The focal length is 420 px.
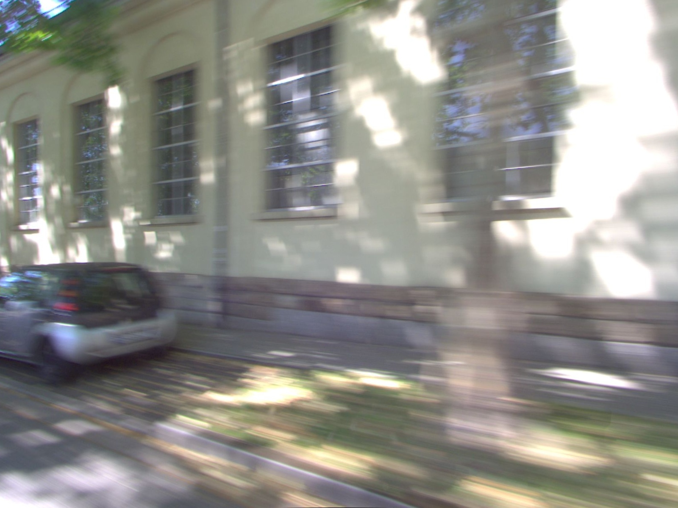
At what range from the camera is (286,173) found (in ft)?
28.2

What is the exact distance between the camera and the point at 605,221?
5293 mm

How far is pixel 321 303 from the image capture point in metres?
7.32

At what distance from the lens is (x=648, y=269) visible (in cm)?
506

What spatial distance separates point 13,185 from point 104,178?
433cm

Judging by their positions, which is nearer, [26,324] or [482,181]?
[482,181]

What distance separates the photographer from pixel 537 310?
5.59 m

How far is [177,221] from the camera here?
9.38 metres

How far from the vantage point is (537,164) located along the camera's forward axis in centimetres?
620

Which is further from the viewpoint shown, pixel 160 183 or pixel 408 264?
pixel 160 183

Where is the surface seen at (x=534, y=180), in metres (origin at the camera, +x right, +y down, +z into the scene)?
(2.85, -1.03, 6.14)

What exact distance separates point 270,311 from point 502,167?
19.0 feet

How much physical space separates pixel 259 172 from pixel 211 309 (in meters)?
2.94

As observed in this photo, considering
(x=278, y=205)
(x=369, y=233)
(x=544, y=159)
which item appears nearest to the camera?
(x=544, y=159)

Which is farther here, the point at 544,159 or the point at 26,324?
the point at 544,159

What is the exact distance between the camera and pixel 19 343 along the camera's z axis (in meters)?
5.55

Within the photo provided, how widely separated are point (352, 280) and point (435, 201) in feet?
6.11

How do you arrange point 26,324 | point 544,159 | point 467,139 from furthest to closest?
point 544,159, point 26,324, point 467,139

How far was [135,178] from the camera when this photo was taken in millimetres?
10186

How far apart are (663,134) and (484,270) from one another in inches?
147

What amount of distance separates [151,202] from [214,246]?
8.47 ft

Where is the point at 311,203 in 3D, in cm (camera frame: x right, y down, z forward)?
(-54, -95, 827)

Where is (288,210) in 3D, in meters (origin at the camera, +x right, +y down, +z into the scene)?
(-0.98, -0.81, 8.09)
